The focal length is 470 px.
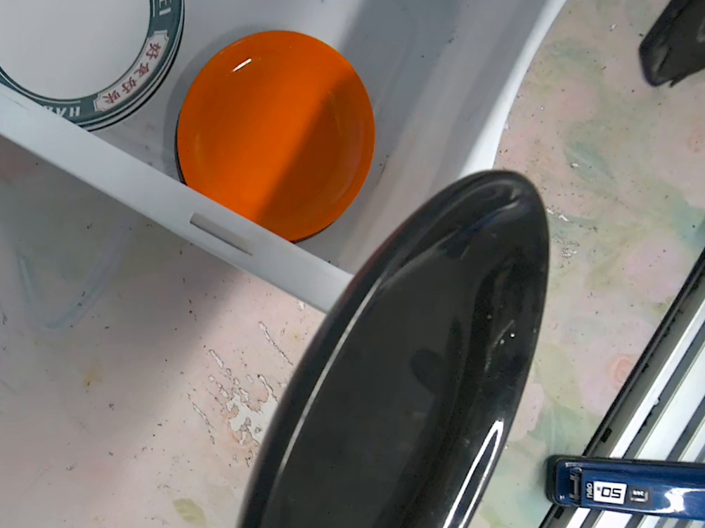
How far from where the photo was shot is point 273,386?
14.88 inches

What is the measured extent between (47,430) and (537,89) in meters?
0.484

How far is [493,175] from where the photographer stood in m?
0.122

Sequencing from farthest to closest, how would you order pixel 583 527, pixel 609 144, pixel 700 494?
1. pixel 609 144
2. pixel 583 527
3. pixel 700 494

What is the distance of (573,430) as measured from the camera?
0.430 metres

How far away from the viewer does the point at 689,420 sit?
0.453 metres

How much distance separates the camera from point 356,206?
410mm

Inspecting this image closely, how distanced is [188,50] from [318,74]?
11.2 cm

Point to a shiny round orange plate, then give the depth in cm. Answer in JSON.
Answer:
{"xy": [273, 130], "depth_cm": 39.2}

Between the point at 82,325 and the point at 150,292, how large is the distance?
62 mm

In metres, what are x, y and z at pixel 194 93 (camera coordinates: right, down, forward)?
(-0.125, -0.124, 0.369)

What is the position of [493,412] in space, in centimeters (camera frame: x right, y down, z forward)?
(4.5, 4.7, 17.0)

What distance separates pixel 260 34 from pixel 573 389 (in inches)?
14.29

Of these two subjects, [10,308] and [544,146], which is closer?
[10,308]

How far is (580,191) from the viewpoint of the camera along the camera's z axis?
45.9 centimetres

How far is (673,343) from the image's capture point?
459mm

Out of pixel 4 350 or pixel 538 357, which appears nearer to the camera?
pixel 4 350

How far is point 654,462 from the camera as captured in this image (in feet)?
1.420
